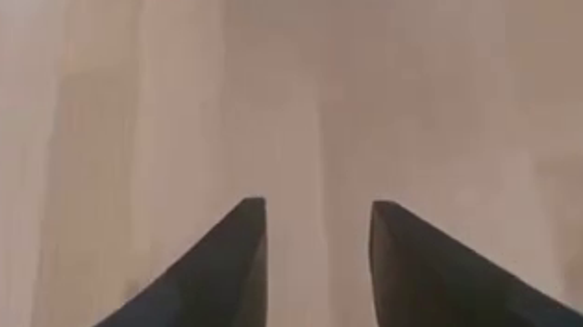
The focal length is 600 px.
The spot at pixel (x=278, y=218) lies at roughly 28cm from the camera.
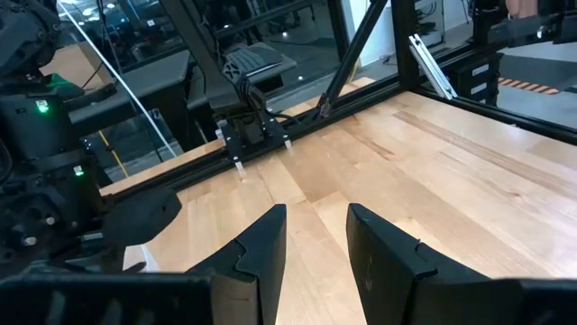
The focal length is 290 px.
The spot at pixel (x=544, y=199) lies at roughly 31cm from the camera.
